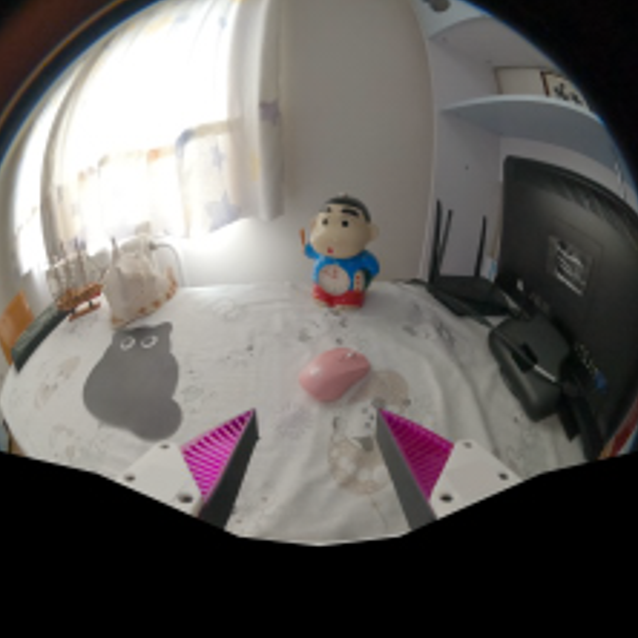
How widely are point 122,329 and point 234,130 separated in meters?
0.630

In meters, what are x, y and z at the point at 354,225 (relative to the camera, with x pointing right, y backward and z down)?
(0.063, -0.421, -0.165)

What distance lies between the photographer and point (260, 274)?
0.853m

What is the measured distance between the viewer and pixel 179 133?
0.458m

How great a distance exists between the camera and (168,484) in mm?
65

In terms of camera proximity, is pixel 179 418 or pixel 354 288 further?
pixel 354 288

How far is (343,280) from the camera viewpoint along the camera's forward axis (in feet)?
1.587

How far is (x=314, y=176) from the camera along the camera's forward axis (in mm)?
686

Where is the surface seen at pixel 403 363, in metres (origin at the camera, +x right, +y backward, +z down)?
(0.138, -0.391, 0.073)

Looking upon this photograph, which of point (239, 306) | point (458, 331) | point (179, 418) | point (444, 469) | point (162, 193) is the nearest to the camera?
point (444, 469)

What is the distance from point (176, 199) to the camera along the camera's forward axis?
587 millimetres

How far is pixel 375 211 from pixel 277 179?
0.322m

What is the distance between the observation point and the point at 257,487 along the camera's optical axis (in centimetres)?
22.4

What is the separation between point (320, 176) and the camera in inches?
26.99

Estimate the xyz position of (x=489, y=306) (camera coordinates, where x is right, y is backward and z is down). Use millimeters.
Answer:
(407, -497, -30)

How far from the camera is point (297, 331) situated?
45.5cm

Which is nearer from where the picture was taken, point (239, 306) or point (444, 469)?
point (444, 469)

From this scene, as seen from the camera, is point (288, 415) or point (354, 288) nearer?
point (288, 415)

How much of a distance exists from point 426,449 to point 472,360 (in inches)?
14.61

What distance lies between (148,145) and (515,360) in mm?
1051

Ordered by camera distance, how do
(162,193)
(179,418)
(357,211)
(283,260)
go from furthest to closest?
(283,260) > (162,193) > (357,211) > (179,418)

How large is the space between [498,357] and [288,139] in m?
0.782

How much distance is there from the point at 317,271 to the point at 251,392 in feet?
0.890
